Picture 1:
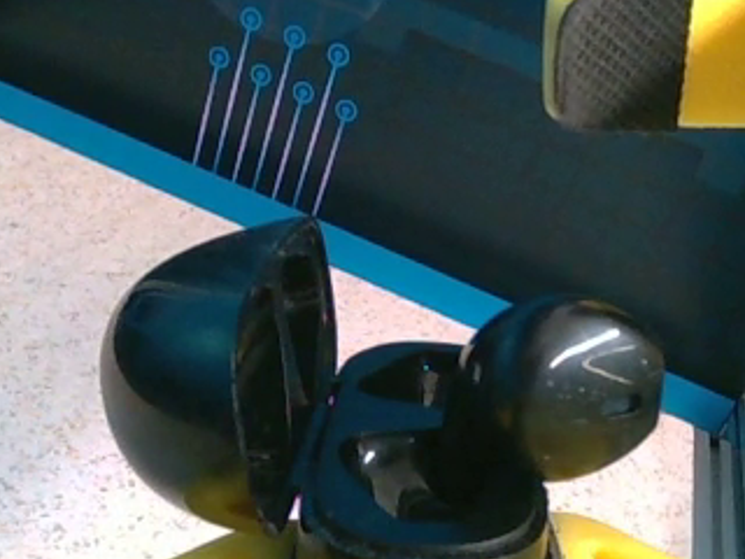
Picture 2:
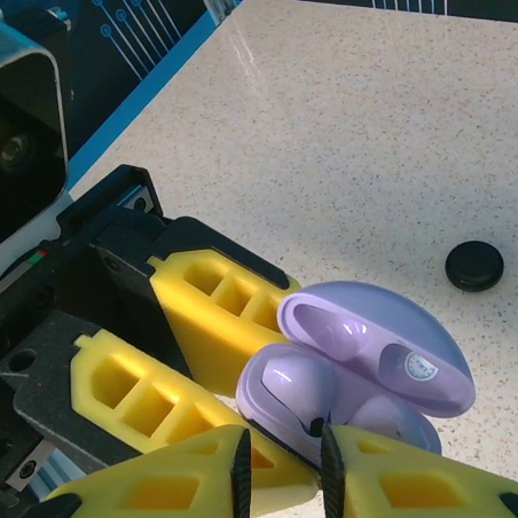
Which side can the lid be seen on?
Right
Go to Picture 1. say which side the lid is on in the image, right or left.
Left
